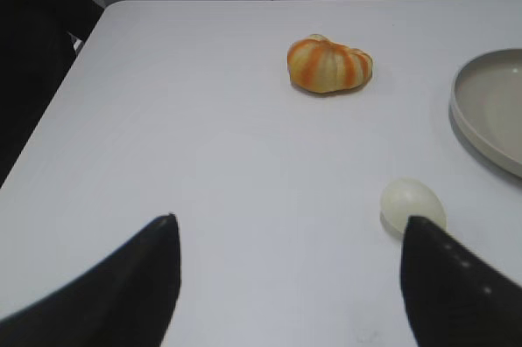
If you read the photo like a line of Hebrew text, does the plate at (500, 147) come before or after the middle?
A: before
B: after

A

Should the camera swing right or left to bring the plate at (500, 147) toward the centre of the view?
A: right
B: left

A

